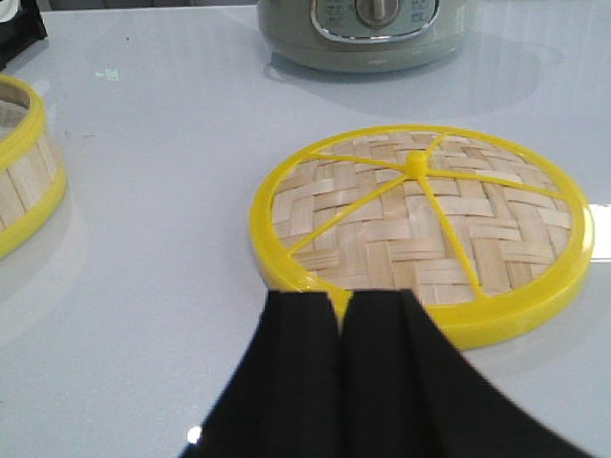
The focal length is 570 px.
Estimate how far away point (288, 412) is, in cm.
7.8
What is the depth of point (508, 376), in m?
0.29
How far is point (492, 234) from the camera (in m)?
0.34
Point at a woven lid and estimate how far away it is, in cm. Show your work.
Position in the image: (457, 216)
Opposite edges: (265, 182), (583, 272)
Apparent size = sqrt((583 - 265)^2 + (272 - 182)^2) = 330 px
Physical size: about 21.5 cm
Depth = focal length * physical size / apparent size = 570 * 21.5 / 330 = 37.1 cm
